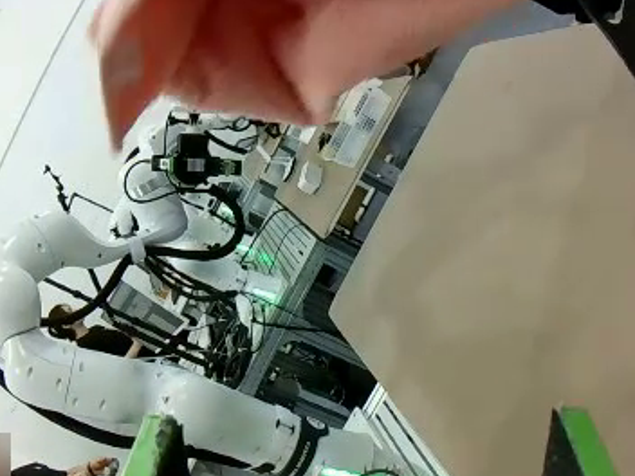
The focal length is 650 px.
Quick one: depth of the spot at (18, 345), in m? Return JSON.

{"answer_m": 0.940}

Would the spot at (625, 457) be more than 0.9 m from the camera in this shot? Return JSON.

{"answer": false}

What is the distance between the camera and the spot at (338, 393), in m? Return JSON.

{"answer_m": 2.433}

Is the spot at (119, 375) farther from the camera than the spot at (477, 327)? Return JSON.

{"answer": true}

What's the distance to the spot at (222, 390) from the camera position, in m? Return JSON.

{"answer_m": 1.036}

What's the z-distance of the spot at (26, 255) from the camera, in m? Return JSON.

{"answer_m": 1.027}

